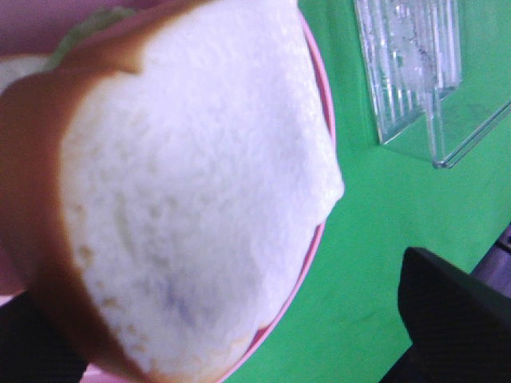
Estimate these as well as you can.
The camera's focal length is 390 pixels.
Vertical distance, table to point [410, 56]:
35 millimeters
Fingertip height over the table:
83 millimeters
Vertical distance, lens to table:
168 millimeters
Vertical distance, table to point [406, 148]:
20 millimeters
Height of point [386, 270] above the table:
0 millimeters
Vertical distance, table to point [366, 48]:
0 millimeters
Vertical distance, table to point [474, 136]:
49 millimeters
